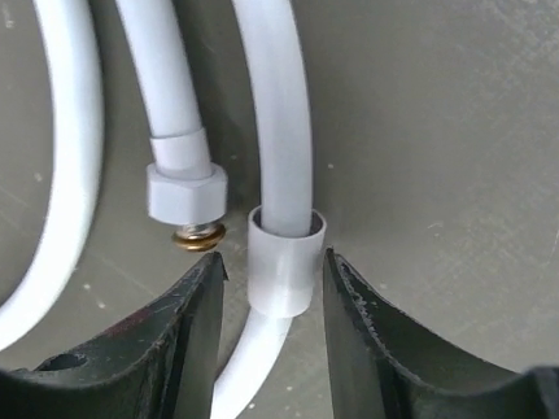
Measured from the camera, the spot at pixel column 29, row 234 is 19 centimetres away.
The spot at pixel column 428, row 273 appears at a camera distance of 16 centimetres.
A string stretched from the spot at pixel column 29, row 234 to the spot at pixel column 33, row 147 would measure 3 centimetres.
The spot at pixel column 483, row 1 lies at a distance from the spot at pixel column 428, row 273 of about 8 centimetres.
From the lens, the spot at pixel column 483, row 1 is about 13 centimetres away.
